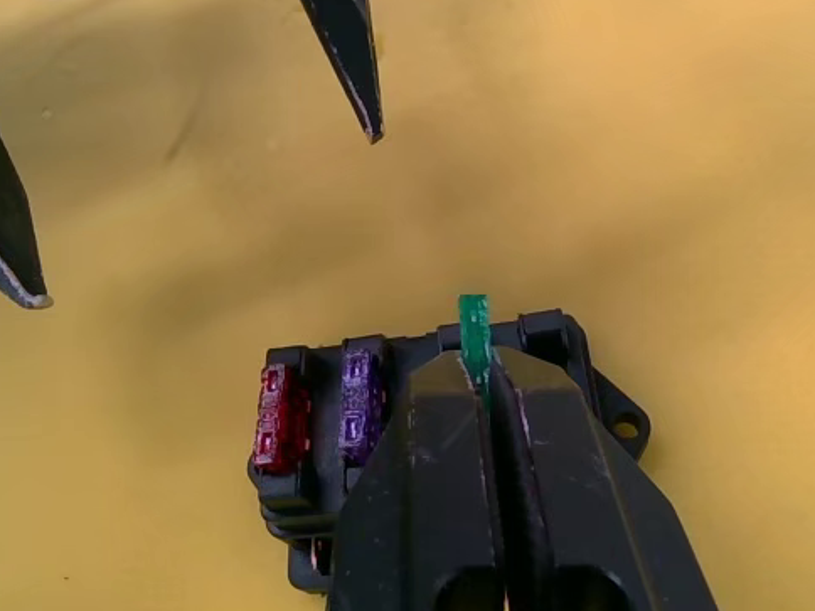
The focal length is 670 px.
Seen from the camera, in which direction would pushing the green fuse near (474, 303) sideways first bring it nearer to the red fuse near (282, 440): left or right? left
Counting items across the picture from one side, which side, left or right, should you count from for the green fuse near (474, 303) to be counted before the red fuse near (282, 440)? right
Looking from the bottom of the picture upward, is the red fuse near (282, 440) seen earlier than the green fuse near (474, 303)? yes
